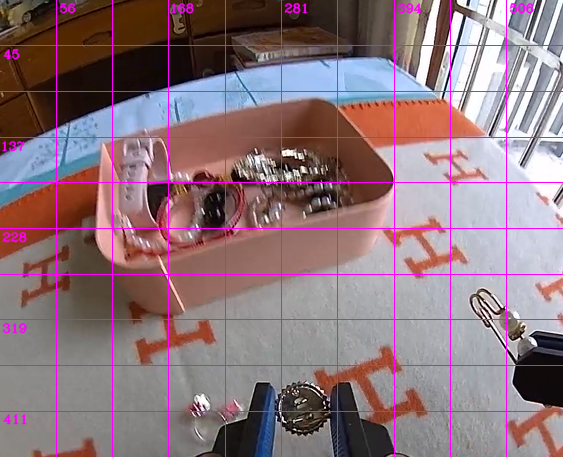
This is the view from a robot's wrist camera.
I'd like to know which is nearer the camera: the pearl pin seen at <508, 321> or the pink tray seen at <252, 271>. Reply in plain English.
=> Between the pink tray seen at <252, 271> and the pearl pin seen at <508, 321>, the nearer to the camera turns out to be the pearl pin.
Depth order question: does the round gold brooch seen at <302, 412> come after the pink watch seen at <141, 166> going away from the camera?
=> no
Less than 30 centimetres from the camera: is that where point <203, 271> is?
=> yes
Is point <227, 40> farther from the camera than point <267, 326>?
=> yes
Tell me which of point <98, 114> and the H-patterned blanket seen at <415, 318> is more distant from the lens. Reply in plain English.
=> Of point <98, 114> and the H-patterned blanket seen at <415, 318>, the one sitting further away is point <98, 114>.
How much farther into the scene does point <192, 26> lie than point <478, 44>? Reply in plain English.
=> Point <192, 26> is farther from the camera than point <478, 44> by 19.3 centimetres.
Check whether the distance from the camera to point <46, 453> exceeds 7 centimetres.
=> yes
